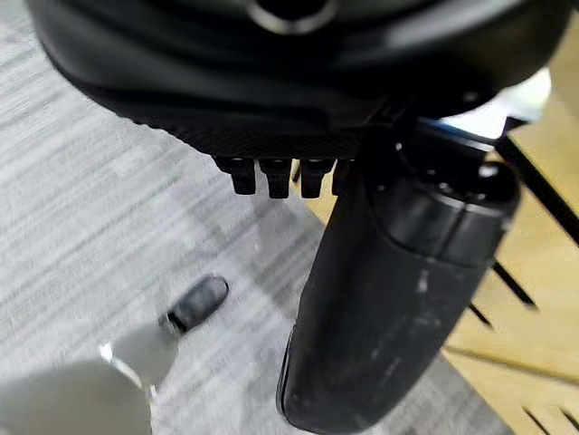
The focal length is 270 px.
depth from camera for point (316, 351)
Report lengths in centimetres.

About 7.2cm

So how far away from us is point (23, 70) in this picture (centimetres)?

About 65.5cm

From where this photo was taken, how far away is point (192, 356) (centimetres)?

About 56.5cm

Estimate, in the real 3D scene, the distance from point (75, 319) to point (341, 380). Report lengths in centimetres.

About 67.8cm

Does point (75, 319) fall at a range of less than 100cm from the camera?

Yes

